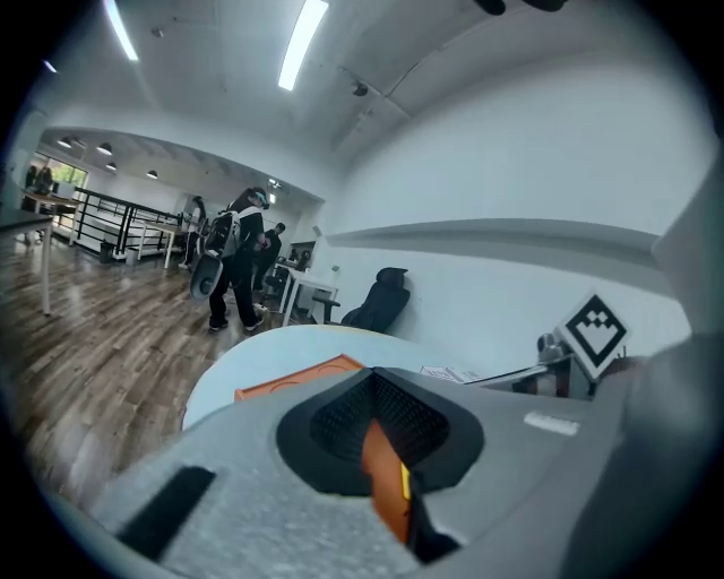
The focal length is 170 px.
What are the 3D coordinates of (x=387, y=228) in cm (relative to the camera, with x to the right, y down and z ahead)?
(20.8, -51.8, 146.3)

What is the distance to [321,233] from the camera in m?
2.96

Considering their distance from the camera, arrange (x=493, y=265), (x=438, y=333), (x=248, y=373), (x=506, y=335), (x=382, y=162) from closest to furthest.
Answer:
(x=248, y=373), (x=506, y=335), (x=493, y=265), (x=438, y=333), (x=382, y=162)

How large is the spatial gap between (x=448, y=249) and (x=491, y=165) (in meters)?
0.58

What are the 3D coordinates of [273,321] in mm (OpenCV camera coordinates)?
(-1277, 488, 2211)

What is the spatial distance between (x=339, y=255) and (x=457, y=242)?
5.835 feet

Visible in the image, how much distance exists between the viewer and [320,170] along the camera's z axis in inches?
108.96

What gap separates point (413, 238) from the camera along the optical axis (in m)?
1.34

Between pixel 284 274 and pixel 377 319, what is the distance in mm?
2358

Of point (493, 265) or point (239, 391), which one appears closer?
point (239, 391)

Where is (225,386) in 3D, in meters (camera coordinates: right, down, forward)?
(-0.254, 0.182, 0.236)

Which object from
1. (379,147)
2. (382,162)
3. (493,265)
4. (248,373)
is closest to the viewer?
(248,373)

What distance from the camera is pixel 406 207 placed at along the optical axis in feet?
4.13

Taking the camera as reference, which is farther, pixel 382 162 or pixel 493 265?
pixel 382 162

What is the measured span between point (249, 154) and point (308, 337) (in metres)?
3.35

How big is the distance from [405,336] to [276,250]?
125.51 inches

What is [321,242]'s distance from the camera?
307.4 cm

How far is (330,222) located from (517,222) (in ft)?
8.84

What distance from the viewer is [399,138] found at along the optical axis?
1.66 m

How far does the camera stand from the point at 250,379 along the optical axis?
0.929ft

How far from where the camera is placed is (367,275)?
5.775ft

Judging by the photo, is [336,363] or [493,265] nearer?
[336,363]

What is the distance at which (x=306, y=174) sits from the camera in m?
2.67
